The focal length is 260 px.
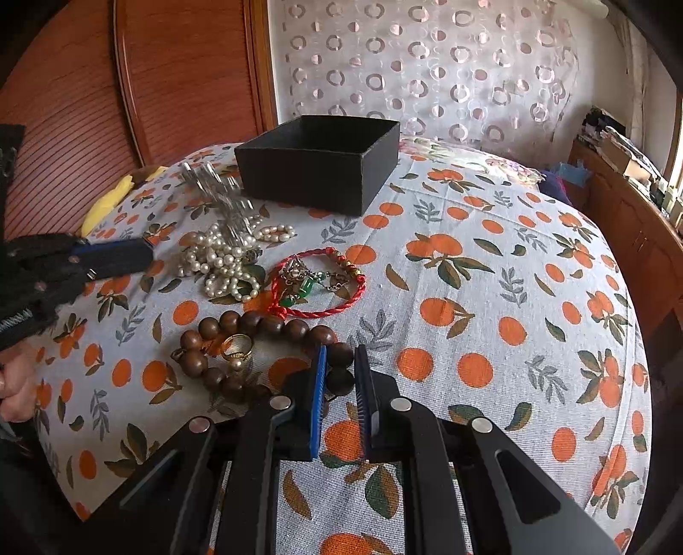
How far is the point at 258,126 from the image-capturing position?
117.3 cm

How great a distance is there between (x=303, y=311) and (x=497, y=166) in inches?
48.59

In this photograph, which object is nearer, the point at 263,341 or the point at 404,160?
the point at 263,341

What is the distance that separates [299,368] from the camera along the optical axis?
0.13 metres

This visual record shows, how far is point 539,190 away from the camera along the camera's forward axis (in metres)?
0.85

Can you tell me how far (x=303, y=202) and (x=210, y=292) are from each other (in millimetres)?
114

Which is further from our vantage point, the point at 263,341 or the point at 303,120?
the point at 303,120

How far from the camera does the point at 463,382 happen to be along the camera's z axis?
0.391 feet

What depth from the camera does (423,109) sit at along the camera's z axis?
1.58 m

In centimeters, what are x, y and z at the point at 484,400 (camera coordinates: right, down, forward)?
(7.4, 5.8, 11.1)

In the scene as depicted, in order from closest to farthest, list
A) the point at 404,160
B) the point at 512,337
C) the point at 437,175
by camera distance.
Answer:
1. the point at 512,337
2. the point at 437,175
3. the point at 404,160

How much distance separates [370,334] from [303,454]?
0.09 metres

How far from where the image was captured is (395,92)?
1.55 m

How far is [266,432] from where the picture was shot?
0.212 ft

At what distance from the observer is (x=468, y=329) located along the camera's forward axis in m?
0.14

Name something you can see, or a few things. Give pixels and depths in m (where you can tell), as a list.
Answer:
- brown wooden bead bracelet (256, 328)
- yellow cloth (111, 197)
- wooden headboard (128, 86)
- green charm (306, 287): 0.162 m
- gold ring (236, 346)

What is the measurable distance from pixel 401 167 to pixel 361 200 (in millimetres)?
124

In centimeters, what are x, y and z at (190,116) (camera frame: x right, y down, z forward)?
(-60.8, -69.6, 76.6)
